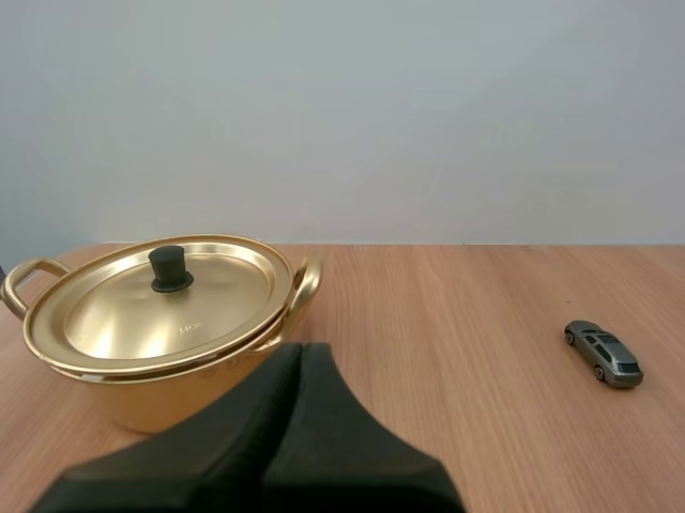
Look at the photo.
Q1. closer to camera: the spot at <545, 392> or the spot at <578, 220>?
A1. spot at <545, 392>

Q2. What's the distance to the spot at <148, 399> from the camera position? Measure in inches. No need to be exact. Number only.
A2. 9

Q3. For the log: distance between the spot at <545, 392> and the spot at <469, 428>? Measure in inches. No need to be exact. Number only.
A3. 3

